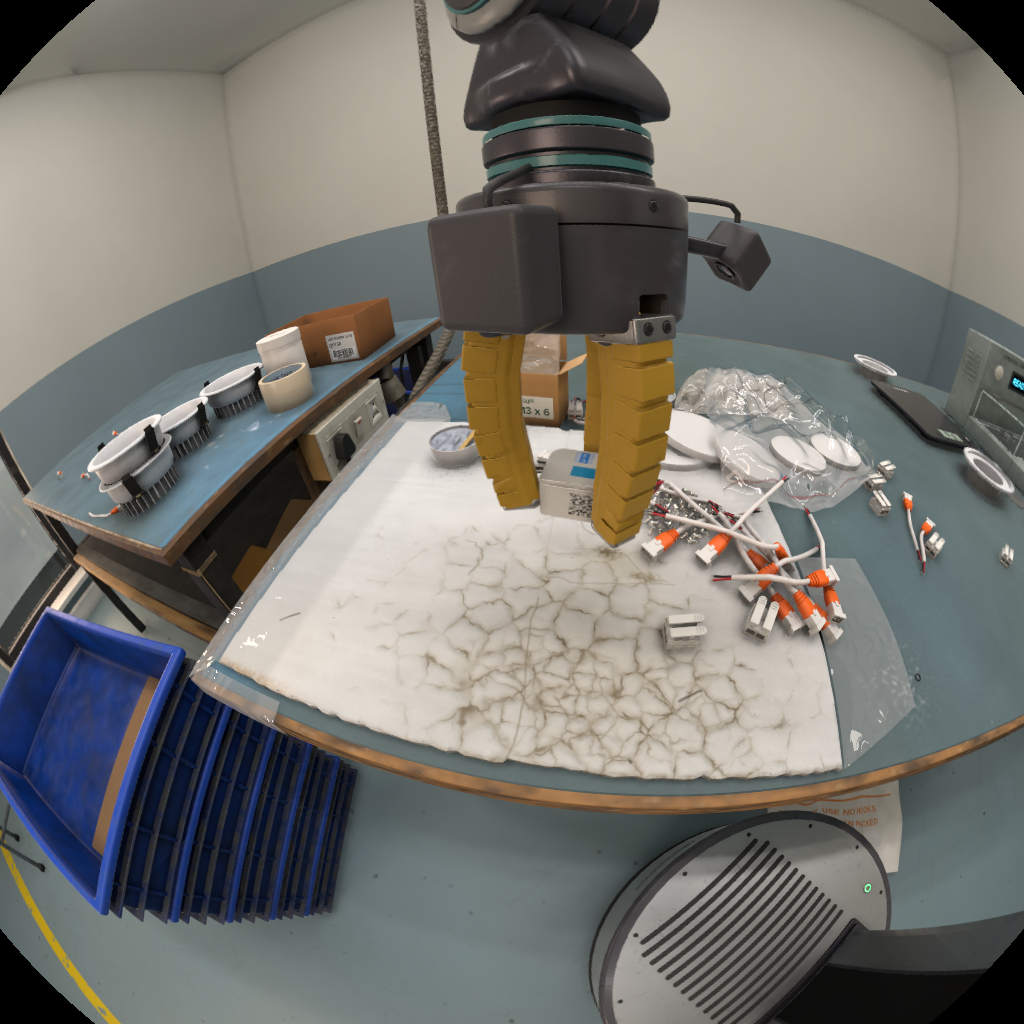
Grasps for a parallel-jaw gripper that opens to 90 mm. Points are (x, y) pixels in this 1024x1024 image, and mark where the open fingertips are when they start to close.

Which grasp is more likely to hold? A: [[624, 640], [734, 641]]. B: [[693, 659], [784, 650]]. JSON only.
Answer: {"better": "A", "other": "slips"}

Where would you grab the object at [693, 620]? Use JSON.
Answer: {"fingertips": [[678, 610], [682, 665]]}

